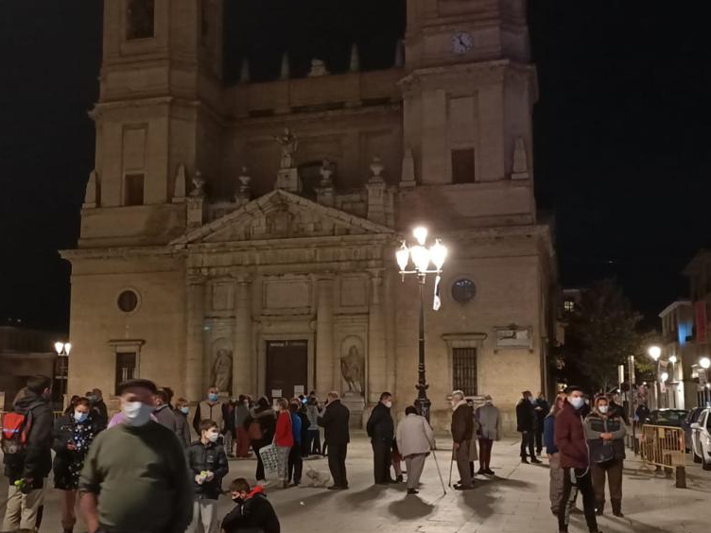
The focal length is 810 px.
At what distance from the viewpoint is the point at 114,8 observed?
130 ft

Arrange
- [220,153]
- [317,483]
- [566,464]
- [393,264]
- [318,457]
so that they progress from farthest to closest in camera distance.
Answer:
1. [220,153]
2. [393,264]
3. [318,457]
4. [317,483]
5. [566,464]

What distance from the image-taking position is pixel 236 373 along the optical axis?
112 ft

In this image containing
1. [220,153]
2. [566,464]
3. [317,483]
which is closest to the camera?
[566,464]

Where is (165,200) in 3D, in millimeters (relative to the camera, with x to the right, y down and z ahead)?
(-8643, -2989, 36905)

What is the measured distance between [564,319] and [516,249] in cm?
1694

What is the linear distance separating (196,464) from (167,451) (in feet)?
12.6

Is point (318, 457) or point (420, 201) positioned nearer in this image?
point (318, 457)

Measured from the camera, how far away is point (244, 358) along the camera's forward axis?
1353 inches

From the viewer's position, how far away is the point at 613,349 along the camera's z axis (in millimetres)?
41331

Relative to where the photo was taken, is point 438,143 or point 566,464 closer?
point 566,464

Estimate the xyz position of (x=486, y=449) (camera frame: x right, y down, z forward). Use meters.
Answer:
(2.66, 3.72, 16.56)

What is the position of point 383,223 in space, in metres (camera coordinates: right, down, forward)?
(1.14, -1.77, 33.80)

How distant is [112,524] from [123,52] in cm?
3776

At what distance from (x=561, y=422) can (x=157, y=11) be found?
34.5 meters

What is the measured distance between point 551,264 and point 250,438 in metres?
29.8

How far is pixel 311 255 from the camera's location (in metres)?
34.3

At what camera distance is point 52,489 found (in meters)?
14.2

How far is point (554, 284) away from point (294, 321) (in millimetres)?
19661

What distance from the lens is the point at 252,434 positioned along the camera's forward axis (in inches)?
625

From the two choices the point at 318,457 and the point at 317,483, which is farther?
the point at 318,457

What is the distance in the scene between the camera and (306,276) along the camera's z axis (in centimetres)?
3442

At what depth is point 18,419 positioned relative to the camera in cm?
839
